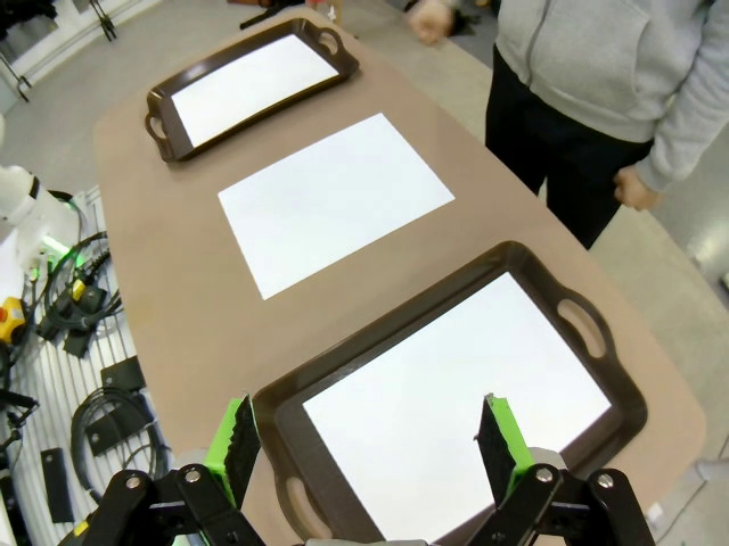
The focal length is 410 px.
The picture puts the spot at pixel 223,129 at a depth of 67.3cm.
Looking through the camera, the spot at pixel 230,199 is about 60.5cm away.
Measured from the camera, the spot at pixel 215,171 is 63.5cm away.
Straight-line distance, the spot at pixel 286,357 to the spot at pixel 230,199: 27.3cm.
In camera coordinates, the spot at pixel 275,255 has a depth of 55.3cm.
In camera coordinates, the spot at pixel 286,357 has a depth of 49.0cm.
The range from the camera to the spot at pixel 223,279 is 54.7cm.
